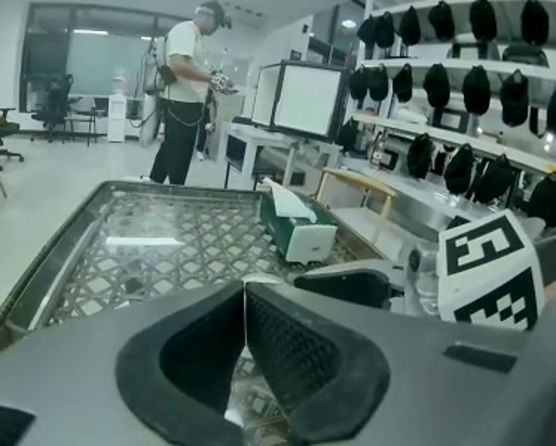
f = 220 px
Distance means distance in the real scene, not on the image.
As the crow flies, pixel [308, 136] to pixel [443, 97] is 815 mm.
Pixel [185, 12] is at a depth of 2760 mm.
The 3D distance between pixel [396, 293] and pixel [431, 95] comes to 1364 mm.
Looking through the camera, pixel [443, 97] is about 1008 mm away.
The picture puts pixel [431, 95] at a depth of 1036 mm.
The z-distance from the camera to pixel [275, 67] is 1291 mm.
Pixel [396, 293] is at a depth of 195 mm.
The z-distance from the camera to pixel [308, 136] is 1246 mm.
